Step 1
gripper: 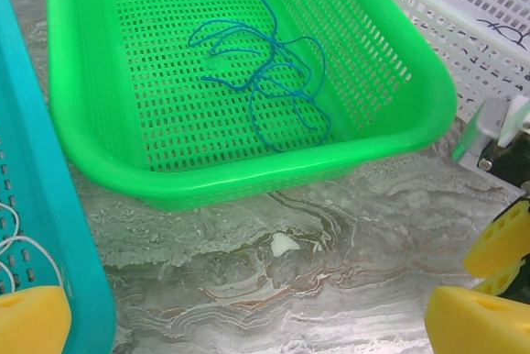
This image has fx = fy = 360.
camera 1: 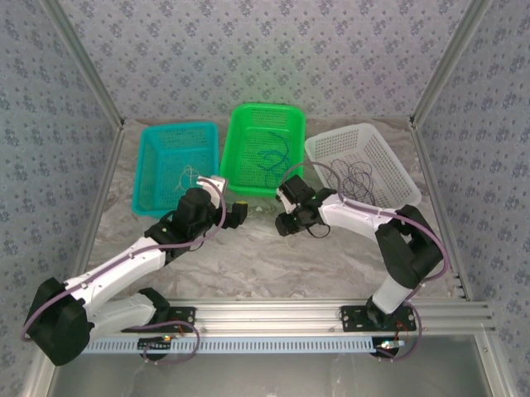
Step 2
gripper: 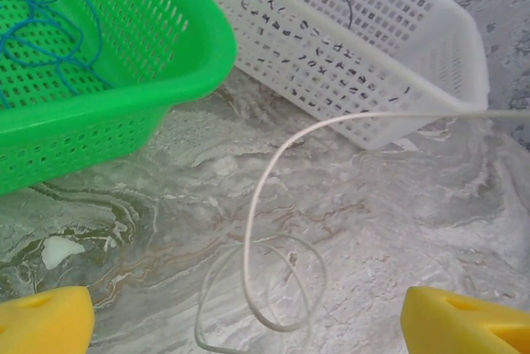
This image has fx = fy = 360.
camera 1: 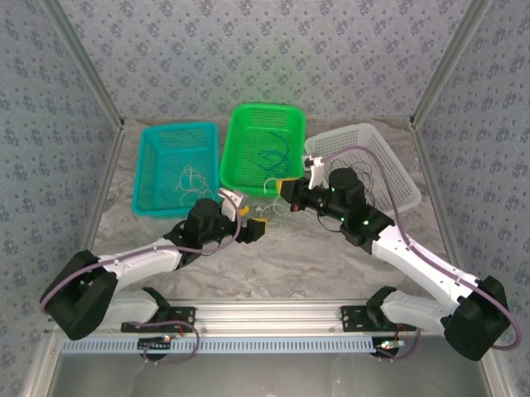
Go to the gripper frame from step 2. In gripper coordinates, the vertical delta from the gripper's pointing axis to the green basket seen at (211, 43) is 4.9 cm up.
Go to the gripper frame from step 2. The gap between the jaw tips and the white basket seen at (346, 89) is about 25.8 cm.
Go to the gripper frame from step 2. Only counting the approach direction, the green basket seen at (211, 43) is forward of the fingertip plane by 15.5 cm.
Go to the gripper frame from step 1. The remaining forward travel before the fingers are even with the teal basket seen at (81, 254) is 4.9 cm.
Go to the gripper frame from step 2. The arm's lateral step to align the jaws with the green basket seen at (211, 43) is 2.1 cm left.
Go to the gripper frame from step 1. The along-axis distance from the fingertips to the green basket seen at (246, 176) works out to 10.0 cm.
